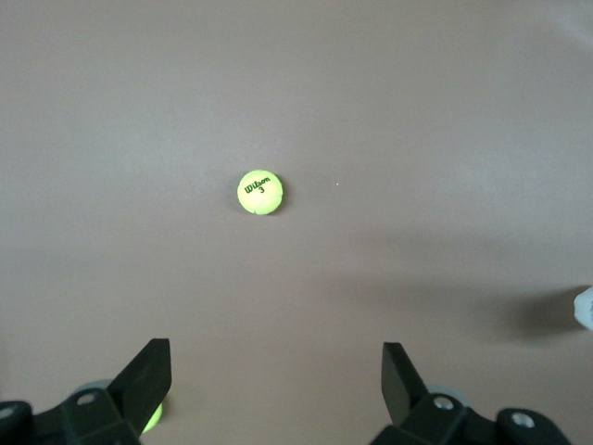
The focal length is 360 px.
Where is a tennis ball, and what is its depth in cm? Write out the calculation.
Position in the image: (260, 185)
Edges: (237, 192), (282, 192)
Span in the image = 282 - 237 = 45 px
Actual span ~ 6.7 cm
Distance from the camera = focal length * actual span / span in the image = 360 * 6.7 / 45 = 53.6 cm
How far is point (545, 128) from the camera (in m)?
0.57
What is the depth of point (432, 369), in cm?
61.0
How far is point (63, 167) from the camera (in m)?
0.59
